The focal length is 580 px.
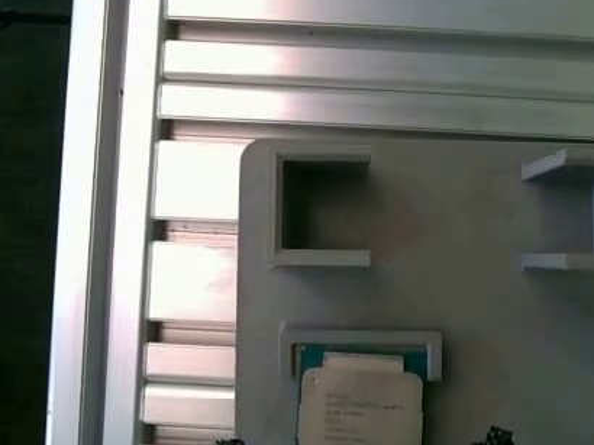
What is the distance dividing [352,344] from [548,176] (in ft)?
0.301

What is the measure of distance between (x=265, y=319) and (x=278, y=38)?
111 millimetres

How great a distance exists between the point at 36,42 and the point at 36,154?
21.1cm

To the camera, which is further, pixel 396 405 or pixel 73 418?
pixel 73 418

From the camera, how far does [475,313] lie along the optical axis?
21.4cm

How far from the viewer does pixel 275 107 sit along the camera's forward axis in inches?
8.98

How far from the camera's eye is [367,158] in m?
0.181

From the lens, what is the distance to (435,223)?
8.50 inches

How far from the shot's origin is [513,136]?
0.222m

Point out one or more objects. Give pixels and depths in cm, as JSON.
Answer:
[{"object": "cpu", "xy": [361, 421], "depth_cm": 19.8}]

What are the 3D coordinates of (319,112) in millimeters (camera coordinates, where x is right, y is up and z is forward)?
(9, 43, 227)

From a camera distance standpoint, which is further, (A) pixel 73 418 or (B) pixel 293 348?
(A) pixel 73 418

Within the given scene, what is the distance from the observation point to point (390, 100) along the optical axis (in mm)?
225

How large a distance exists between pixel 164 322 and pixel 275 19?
0.419 feet

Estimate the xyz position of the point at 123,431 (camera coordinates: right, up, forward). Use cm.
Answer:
(-6.8, -8.2, 22.5)

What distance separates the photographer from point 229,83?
0.756ft

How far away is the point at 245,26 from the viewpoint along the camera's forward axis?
23.1 cm
